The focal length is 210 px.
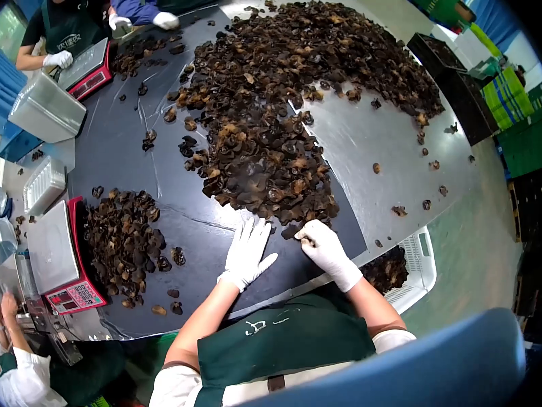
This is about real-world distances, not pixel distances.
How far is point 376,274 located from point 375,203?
546mm

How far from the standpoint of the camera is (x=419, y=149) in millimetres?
558

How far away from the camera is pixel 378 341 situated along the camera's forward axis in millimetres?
249

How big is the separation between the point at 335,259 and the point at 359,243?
142mm

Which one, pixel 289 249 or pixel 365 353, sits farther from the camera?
pixel 289 249

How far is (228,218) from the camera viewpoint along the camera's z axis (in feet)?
1.554

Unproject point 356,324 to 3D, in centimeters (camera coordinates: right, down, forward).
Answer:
(12.6, 17.2, 24.5)

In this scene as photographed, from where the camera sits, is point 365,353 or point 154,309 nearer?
point 365,353

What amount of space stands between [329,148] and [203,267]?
0.434 meters

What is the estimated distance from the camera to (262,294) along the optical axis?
0.450 metres

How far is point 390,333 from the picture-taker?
0.255 metres

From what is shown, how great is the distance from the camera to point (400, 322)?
0.976 ft

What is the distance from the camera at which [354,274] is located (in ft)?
1.217

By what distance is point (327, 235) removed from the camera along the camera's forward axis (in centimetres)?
40.8

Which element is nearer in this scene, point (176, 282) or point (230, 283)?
point (230, 283)

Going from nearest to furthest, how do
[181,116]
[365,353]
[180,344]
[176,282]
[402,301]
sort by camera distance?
1. [365,353]
2. [180,344]
3. [176,282]
4. [181,116]
5. [402,301]

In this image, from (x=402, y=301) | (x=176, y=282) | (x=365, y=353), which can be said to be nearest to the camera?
(x=365, y=353)

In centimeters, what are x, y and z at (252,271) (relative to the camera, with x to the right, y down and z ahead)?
(-3.8, 14.5, 42.5)

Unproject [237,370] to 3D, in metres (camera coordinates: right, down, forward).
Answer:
(-0.040, 0.226, 0.212)

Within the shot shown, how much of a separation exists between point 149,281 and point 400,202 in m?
0.704

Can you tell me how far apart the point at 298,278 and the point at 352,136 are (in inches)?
15.96

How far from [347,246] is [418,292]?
0.626 meters

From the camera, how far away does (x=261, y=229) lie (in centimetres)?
45.6
